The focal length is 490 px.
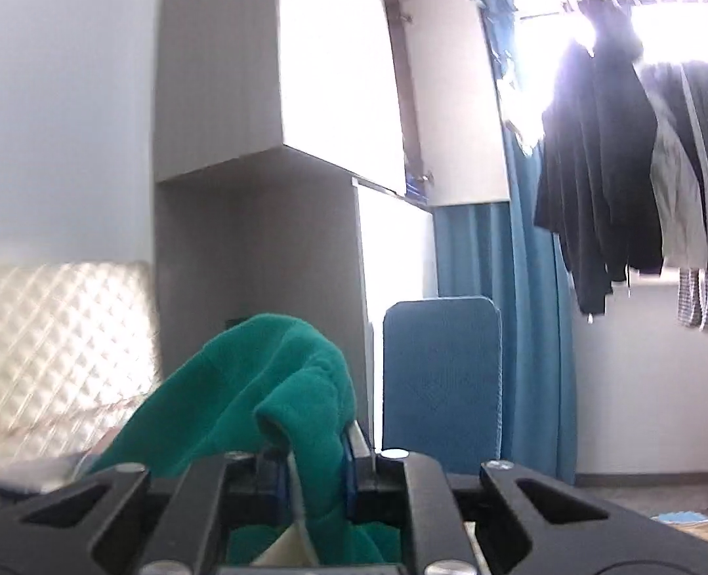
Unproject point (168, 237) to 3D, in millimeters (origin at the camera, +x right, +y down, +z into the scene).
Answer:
(-562, -160, 1405)

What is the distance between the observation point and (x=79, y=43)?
1.107 metres

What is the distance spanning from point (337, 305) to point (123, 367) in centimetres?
69.5

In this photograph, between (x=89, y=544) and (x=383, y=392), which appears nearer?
(x=89, y=544)

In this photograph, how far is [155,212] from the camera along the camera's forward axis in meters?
1.359

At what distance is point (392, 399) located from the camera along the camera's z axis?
58.97 inches

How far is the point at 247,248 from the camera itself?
1685 millimetres

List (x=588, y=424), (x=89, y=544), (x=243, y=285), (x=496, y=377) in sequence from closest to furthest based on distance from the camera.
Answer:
(x=89, y=544) → (x=496, y=377) → (x=243, y=285) → (x=588, y=424)

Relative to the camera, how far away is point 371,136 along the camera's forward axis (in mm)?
1644

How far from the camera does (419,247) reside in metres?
2.052

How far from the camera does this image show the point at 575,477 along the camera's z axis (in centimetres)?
207.3

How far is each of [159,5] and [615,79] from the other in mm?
1409

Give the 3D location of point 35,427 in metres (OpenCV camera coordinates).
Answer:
(-0.721, 0.312, 0.904)

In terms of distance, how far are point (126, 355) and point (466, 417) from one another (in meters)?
0.983

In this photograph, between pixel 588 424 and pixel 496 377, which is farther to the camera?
pixel 588 424

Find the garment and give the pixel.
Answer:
[250,397]

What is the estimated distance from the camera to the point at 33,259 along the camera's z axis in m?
1.009

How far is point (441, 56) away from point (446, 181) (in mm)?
652
